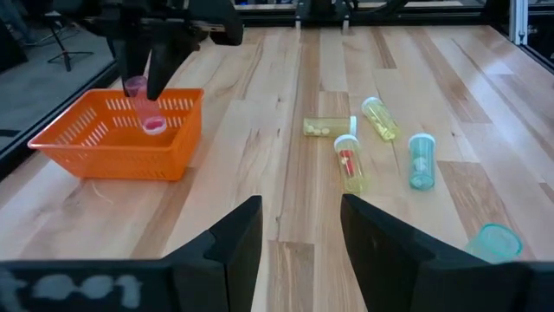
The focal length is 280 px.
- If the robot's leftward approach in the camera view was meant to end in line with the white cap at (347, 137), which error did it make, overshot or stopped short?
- overshot
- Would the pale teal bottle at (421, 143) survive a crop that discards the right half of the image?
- no
